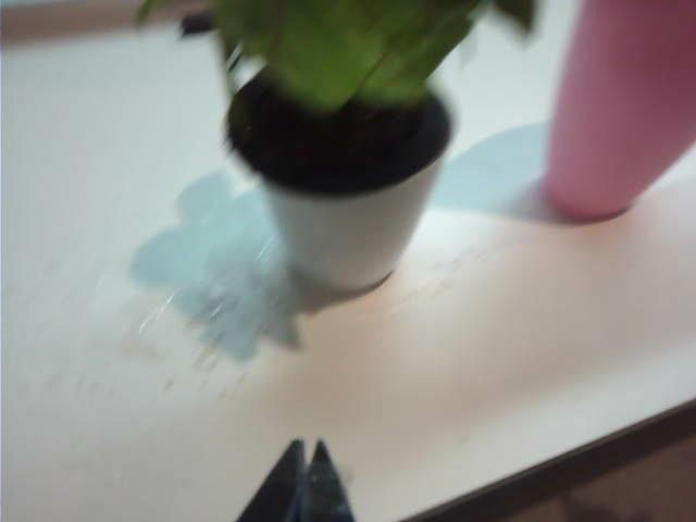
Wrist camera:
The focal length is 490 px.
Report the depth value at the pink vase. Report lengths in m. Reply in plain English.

0.325 m, roughly.

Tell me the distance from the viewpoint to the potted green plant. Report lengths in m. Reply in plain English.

It's roughly 0.289 m from the lens.

